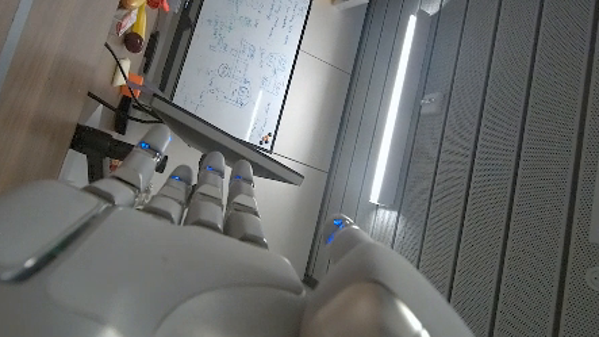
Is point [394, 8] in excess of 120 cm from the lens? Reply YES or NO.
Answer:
YES.
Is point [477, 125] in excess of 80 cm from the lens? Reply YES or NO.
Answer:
YES.
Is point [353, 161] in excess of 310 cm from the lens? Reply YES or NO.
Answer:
NO.
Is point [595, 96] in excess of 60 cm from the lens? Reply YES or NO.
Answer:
YES.
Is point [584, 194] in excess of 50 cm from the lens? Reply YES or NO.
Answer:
YES.
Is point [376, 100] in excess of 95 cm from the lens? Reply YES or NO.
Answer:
YES.
